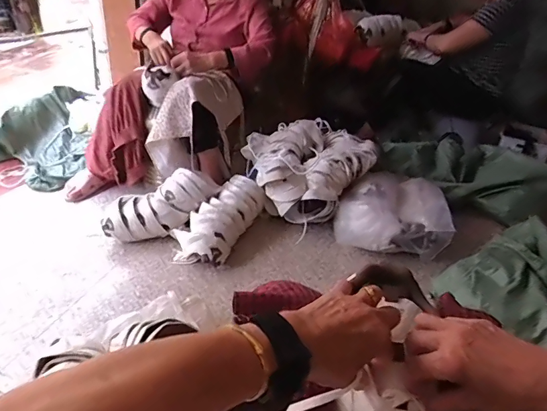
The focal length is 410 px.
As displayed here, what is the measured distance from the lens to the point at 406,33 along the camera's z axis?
1.938 metres

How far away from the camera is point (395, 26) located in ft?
6.179

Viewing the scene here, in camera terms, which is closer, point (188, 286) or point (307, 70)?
point (188, 286)

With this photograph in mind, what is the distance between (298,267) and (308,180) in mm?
281

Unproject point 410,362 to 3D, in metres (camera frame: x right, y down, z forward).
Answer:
(0.131, 0.151, 0.394)

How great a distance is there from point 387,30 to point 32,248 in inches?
65.74

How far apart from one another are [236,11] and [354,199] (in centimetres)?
76.6

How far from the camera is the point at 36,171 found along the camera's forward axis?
1542 mm

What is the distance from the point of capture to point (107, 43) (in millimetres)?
2035

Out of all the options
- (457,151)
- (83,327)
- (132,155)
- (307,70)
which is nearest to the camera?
(83,327)

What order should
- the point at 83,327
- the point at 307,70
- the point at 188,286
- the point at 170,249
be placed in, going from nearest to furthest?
1. the point at 83,327
2. the point at 188,286
3. the point at 170,249
4. the point at 307,70

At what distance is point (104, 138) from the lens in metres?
1.424

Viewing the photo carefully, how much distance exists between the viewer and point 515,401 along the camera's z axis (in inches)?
13.15

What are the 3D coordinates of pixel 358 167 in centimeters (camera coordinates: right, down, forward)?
(28.2, -12.6, 136.5)

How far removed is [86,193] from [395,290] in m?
1.281

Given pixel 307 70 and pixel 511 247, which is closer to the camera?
pixel 511 247

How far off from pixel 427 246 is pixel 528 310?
0.345m

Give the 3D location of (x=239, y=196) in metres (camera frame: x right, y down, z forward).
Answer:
(-0.109, -0.029, 1.323)

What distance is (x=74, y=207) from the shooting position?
4.725 feet

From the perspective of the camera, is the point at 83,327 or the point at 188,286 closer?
the point at 83,327

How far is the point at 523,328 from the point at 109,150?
1.348m

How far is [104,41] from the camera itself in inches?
80.58

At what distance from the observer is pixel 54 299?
106.8 centimetres
